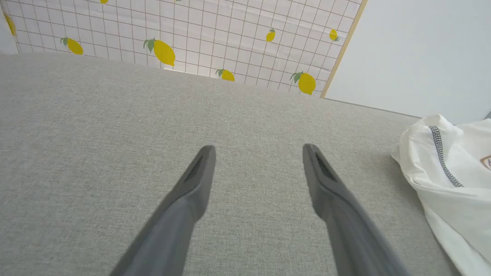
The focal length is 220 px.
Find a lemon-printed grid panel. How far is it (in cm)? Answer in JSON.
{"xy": [188, 21], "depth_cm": 80.0}
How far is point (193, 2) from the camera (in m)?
0.765
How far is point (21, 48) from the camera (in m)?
0.823
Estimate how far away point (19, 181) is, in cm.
17.6
